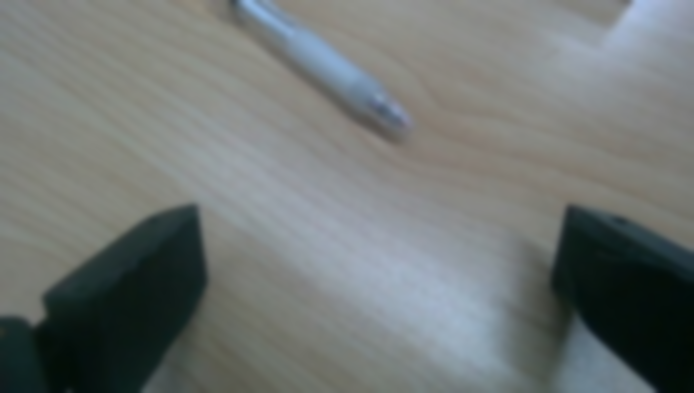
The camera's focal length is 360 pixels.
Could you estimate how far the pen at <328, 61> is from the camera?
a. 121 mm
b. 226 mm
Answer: a
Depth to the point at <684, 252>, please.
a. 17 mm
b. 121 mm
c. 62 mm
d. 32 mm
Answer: c
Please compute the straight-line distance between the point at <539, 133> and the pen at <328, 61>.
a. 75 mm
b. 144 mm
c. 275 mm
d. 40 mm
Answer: a
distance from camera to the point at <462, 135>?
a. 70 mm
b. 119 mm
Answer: b
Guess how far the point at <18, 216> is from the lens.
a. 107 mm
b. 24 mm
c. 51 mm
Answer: a
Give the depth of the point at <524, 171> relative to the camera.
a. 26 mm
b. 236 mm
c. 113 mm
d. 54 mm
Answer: c
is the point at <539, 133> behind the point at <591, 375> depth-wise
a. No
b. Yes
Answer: b
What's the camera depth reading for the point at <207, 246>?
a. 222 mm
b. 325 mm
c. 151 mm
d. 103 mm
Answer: d
